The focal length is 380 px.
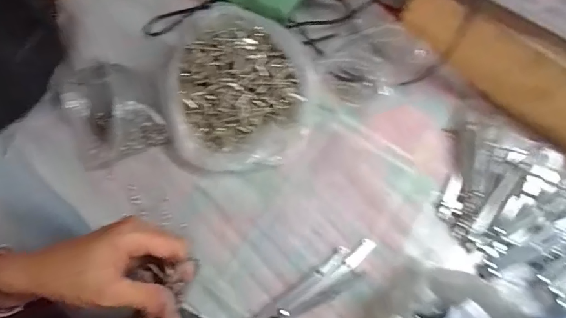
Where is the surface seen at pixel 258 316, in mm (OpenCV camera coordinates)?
(-24, 150, 380)

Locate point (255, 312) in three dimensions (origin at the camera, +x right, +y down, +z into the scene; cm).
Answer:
(-2.7, 14.7, 38.2)

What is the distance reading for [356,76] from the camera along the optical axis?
46.0 cm

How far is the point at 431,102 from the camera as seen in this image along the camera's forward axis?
1.473 feet

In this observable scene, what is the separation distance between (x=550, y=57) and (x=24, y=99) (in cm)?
54.7

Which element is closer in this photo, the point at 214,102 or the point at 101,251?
the point at 101,251

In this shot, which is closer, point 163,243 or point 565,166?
point 163,243

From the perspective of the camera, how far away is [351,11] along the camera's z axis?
46.5 cm

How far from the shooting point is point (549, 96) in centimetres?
40.5

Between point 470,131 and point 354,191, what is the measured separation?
14.9cm

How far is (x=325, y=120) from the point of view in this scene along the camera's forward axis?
0.45 metres

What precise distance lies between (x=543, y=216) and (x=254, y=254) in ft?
0.97

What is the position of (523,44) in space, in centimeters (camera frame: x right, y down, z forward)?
(23.9, -11.5, 38.3)

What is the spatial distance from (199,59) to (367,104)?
0.20 metres

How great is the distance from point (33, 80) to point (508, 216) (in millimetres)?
534

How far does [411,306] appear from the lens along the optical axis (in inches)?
13.74

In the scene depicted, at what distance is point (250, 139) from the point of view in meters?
0.42

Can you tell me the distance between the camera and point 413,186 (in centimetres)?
43.5

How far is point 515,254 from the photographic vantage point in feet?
1.33

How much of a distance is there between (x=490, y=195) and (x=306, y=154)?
19.4cm

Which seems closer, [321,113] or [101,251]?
[101,251]
